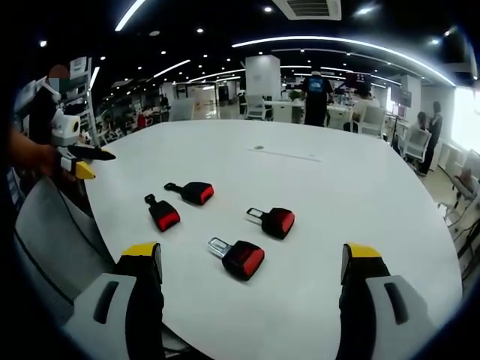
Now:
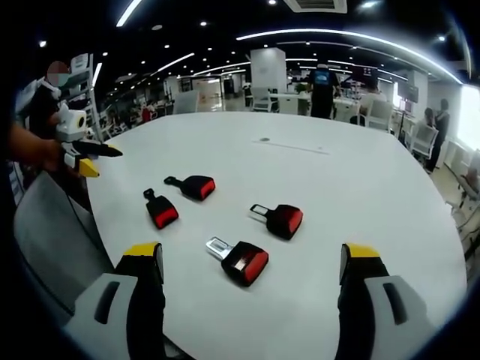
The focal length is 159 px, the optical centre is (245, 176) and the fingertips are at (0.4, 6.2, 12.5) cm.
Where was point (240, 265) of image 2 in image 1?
[239, 262]
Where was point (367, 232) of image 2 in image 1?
[359, 232]
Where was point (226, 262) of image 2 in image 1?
[226, 260]
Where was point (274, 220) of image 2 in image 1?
[268, 222]
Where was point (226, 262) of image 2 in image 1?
[225, 259]
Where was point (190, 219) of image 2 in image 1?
[190, 222]
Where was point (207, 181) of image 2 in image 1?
[206, 187]
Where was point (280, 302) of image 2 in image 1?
[277, 295]
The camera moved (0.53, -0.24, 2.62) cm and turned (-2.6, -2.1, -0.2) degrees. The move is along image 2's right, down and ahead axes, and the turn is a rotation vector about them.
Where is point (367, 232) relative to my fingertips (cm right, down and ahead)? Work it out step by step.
Same point in image 1: (359, 232)
Lens distortion: too large to triangulate
Depth by eye ≈ 21.2 cm
Right of the camera ≈ 22.3 cm
Down from the camera ≈ 10.2 cm
Offset = (right, down, depth) - fingertips = (22.3, 10.2, 21.2) - (0.4, 6.2, 12.5) = (21.9, 4.0, 8.7) cm
If I closed now, would that point be between the fingertips? no
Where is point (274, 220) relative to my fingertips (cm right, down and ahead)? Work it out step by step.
Same point in image 1: (268, 222)
Lens distortion: small
With the camera's turn undone = (268, 222) rotated by (2.6, 2.1, 0.2) degrees = (274, 215)
Parallax in y = 215 - 220 = -5 px, too small to triangulate
Depth by eye ≈ 24.1 cm
Right of the camera ≈ 4.5 cm
Down from the camera ≈ 7.0 cm
Offset = (right, down, depth) - fingertips = (4.5, 7.0, 24.1) - (0.4, 6.2, 12.5) = (4.1, 0.8, 11.6) cm
If I closed now, would that point be between the fingertips? no
